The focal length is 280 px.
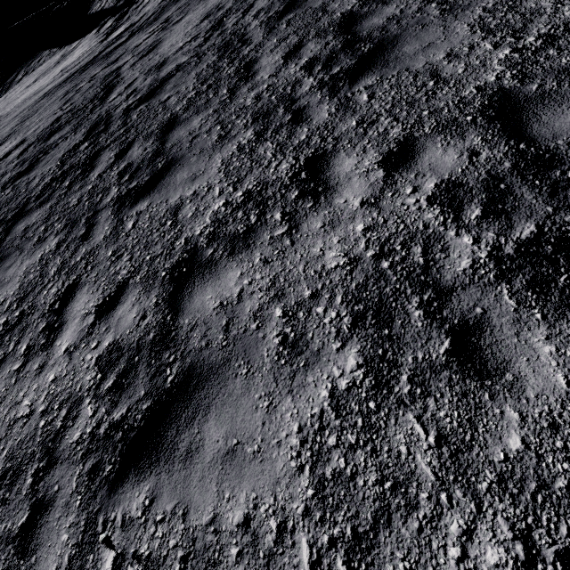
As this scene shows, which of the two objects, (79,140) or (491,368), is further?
(79,140)

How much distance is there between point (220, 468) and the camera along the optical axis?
2299 mm

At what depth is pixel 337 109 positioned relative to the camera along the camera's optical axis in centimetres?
425

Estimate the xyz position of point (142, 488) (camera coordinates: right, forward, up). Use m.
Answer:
(-1.23, 2.44, -1.74)

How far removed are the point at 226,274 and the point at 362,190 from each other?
6.05ft

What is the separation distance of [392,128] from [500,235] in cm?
201

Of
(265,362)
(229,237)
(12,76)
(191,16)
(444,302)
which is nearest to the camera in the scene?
(444,302)

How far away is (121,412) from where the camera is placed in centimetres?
290

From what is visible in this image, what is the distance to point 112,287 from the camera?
4.01 meters

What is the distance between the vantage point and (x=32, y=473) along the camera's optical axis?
2.93m

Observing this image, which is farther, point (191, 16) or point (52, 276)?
point (191, 16)

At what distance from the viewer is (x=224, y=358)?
280cm

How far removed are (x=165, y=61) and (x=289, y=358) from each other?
10146 millimetres

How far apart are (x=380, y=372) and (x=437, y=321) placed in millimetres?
615

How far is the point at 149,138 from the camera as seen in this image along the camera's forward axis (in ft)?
20.1

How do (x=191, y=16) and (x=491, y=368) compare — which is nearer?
(x=491, y=368)

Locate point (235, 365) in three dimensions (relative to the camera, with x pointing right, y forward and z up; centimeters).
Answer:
(-47, 271, -77)

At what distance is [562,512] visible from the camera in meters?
1.55

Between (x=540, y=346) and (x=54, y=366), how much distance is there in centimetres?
500

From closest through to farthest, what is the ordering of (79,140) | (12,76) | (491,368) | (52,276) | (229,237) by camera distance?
(491,368), (229,237), (52,276), (79,140), (12,76)

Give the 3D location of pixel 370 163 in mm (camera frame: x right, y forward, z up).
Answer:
(1034, 3428, 1462)

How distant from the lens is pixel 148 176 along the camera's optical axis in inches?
208

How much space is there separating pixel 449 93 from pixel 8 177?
36.6ft
